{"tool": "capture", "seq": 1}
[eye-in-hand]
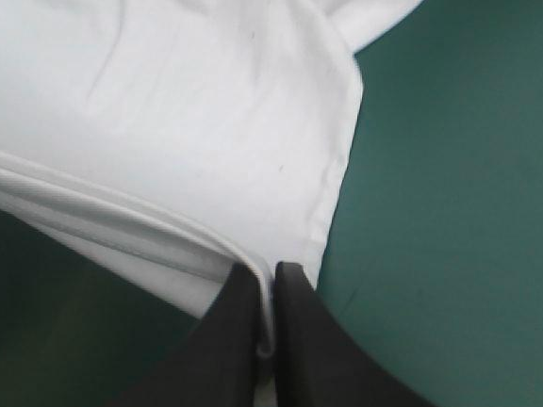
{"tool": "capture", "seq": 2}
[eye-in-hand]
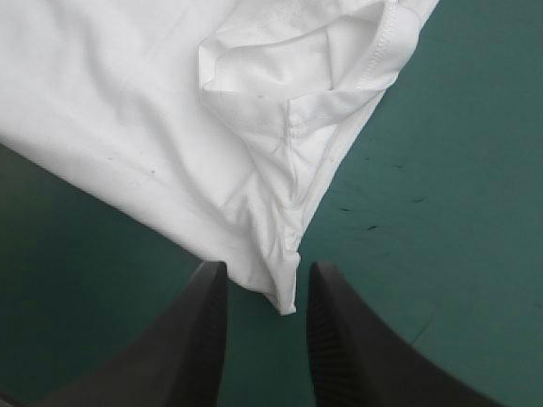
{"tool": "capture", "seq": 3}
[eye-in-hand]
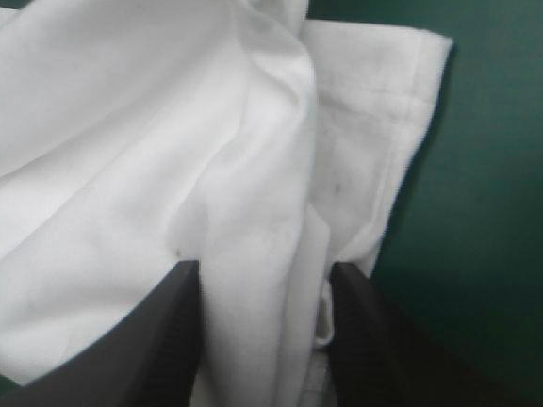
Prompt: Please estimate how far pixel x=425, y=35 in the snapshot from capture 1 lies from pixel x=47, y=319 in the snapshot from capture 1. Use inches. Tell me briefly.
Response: It's about 12.5 inches.

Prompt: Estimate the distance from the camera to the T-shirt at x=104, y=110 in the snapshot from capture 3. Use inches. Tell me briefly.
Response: Estimated at 6.1 inches.

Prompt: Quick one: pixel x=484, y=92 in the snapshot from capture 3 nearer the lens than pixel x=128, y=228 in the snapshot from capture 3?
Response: yep

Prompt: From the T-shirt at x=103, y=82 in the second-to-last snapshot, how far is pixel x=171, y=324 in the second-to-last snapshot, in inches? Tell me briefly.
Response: roughly 9.6 inches

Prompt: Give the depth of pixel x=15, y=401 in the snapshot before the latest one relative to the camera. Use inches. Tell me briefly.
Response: Estimated at 10.9 inches.

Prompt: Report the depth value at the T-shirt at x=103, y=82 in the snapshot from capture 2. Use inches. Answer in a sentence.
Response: The camera is 11.5 inches from the T-shirt at x=103, y=82 in the snapshot from capture 2.

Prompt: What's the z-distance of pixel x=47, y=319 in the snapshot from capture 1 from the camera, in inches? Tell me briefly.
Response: I'd say 11.8 inches.

